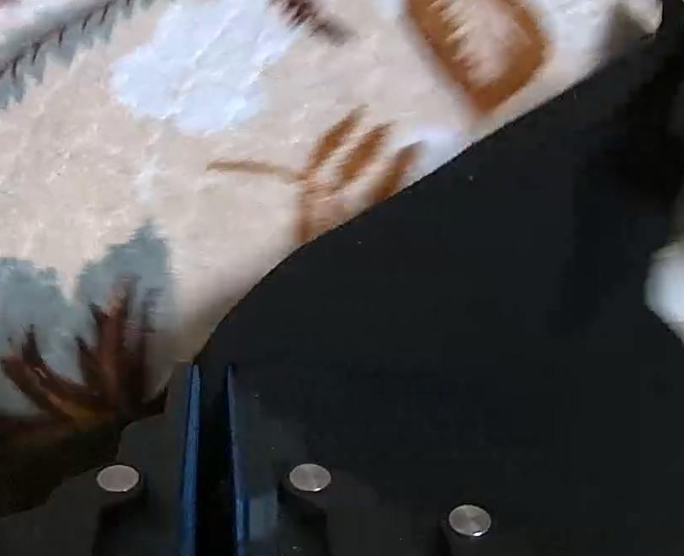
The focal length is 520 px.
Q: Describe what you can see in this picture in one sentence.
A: A dark gripper with blue-edged jaws and round silver fasteners is in front of a large black surface and a beige fabric printed with brown, white and grey-green plant-like shapes.
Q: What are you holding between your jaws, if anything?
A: Nothing that can be seen
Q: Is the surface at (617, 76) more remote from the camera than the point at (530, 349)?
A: Yes.
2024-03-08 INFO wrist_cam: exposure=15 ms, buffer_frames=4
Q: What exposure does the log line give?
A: 15 ms
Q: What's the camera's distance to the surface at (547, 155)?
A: 20.7cm.
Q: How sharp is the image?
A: Somewhat soft and blurry
